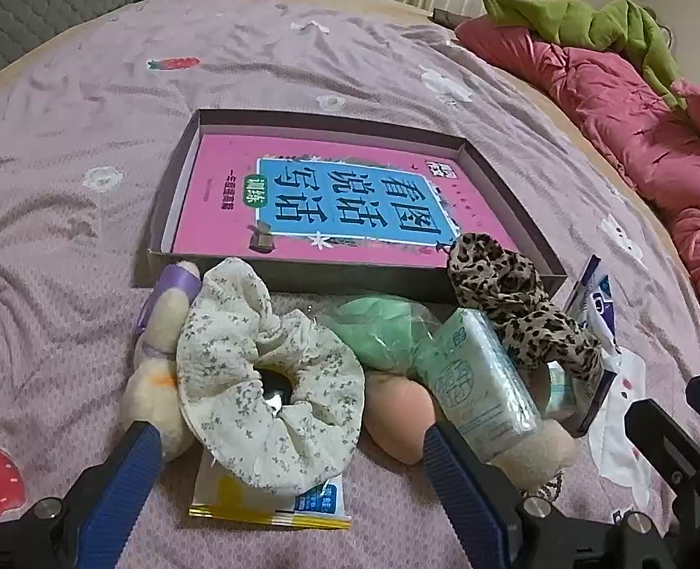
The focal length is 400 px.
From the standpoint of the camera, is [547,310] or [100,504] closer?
[100,504]

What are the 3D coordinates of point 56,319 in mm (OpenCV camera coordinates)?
(-170, 17, 185)

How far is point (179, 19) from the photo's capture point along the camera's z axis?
0.609 m

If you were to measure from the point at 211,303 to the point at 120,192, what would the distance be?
0.634ft

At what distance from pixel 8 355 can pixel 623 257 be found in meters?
0.601

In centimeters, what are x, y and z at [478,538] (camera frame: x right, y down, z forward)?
(3.1, 5.6, 7.3)

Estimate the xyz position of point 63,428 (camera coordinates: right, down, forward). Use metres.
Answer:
(-0.143, 0.071, 0.152)

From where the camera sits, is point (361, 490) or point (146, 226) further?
point (146, 226)

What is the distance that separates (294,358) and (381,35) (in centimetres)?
82.1

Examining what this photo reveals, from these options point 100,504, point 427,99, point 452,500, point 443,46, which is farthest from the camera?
point 443,46

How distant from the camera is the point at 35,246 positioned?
228 millimetres

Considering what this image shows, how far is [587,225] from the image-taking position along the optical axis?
43.3 cm

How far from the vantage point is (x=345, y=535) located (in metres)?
0.165

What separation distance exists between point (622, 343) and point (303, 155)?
357 millimetres

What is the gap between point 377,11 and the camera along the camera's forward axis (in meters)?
1.096

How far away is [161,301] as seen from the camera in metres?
0.160

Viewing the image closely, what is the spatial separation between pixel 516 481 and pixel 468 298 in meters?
0.105

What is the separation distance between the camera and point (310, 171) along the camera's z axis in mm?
353

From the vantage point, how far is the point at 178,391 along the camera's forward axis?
143mm

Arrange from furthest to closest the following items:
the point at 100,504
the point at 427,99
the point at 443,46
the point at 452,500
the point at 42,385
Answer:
the point at 443,46, the point at 427,99, the point at 42,385, the point at 452,500, the point at 100,504

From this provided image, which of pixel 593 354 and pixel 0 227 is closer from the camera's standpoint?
pixel 593 354

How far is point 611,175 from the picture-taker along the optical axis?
0.663 metres

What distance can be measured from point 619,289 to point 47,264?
530 millimetres
